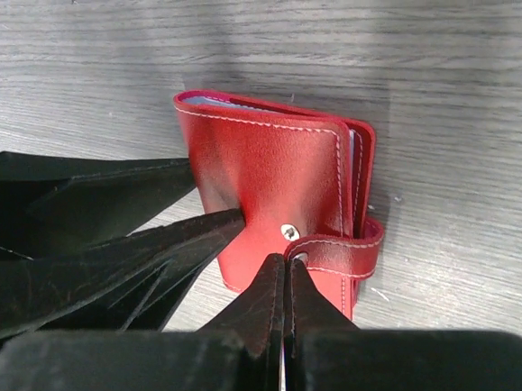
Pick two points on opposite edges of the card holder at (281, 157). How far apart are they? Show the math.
Real size ≈ 8.1 cm
Edges: (197, 186), (380, 224)
Size in pixels = √((380 - 197)² + (224 - 186)²) = 187 px
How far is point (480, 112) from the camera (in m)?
0.114
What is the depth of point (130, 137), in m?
0.199
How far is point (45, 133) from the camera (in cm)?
23.7
